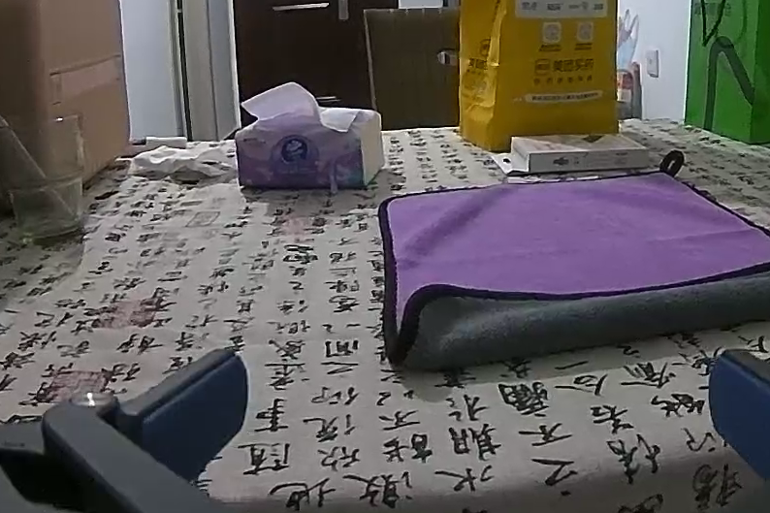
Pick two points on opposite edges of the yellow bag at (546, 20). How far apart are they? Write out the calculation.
Real size ≈ 19.5 cm
Edges: (460, 20), (616, 20)
Apparent size = 616 − 460 = 156 px
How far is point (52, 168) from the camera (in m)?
0.572
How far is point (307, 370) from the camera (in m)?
0.354
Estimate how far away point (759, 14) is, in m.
0.844
